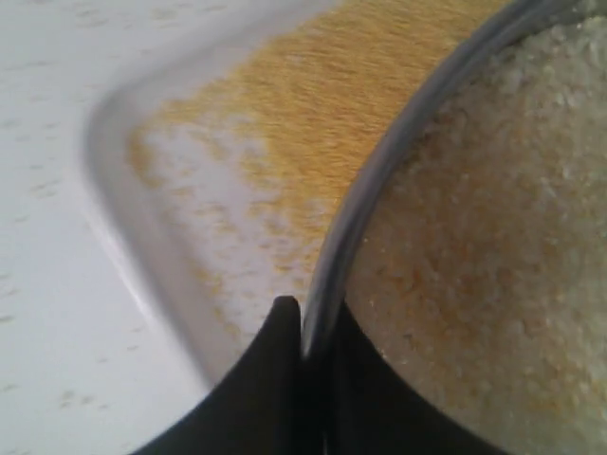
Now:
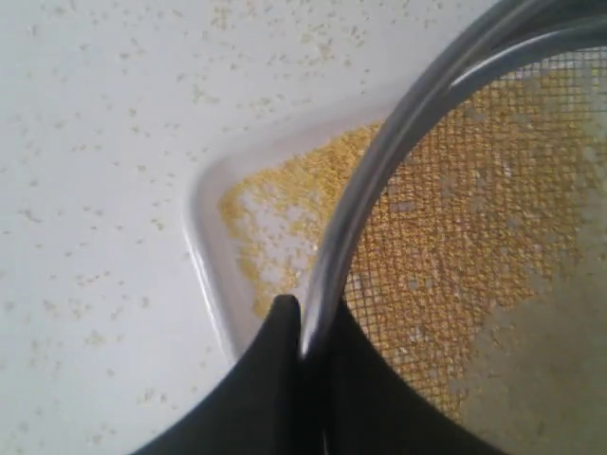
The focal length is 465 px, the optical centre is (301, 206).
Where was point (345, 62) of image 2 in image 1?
out of view
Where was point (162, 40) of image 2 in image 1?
out of view
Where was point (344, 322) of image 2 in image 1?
on the gripper
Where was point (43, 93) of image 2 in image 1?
out of view
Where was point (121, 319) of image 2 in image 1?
[18, 324]
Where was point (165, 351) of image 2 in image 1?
[86, 352]
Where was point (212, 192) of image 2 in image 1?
[113, 139]
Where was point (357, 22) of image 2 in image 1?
out of view
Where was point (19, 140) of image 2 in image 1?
out of view
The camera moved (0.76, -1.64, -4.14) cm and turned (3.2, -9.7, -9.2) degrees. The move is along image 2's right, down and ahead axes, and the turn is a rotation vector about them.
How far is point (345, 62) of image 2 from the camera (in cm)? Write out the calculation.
Match in image 1: out of view, so can't triangulate
Depth ≈ 22.7 cm
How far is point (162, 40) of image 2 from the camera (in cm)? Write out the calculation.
Match in image 1: out of view, so can't triangulate
Depth ≈ 23.1 cm
